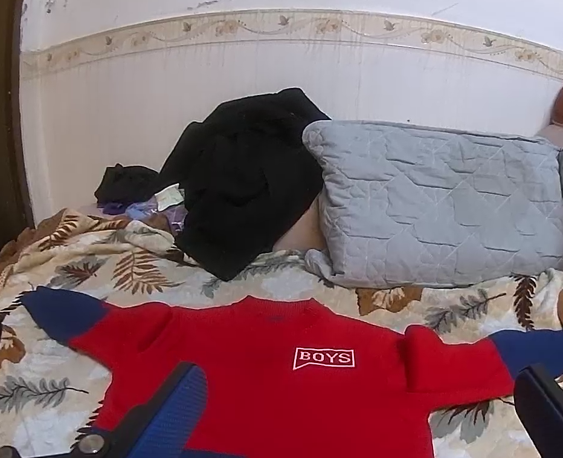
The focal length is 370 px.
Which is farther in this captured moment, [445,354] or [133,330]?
[133,330]

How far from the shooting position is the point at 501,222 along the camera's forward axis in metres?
0.662

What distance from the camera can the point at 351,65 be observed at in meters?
0.975

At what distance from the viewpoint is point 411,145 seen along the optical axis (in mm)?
725

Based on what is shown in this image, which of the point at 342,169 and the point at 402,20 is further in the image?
the point at 402,20

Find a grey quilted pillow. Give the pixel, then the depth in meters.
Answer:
[442, 204], 0.683 meters

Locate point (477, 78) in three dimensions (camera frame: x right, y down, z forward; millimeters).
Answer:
(552, -459, 920)

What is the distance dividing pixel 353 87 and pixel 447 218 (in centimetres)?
52.1

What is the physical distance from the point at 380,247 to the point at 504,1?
87.5 cm

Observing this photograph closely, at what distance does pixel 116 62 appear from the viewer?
3.500 ft

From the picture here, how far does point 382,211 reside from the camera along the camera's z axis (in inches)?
26.87

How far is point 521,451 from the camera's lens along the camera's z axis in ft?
1.027

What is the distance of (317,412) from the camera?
0.412m

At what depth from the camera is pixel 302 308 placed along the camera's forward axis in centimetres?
60.4

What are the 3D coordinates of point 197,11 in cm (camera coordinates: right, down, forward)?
(-28.5, -65.5, 98.0)

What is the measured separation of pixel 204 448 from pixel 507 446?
1.171 feet

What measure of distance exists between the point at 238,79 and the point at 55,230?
651 millimetres

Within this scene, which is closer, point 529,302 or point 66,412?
point 66,412
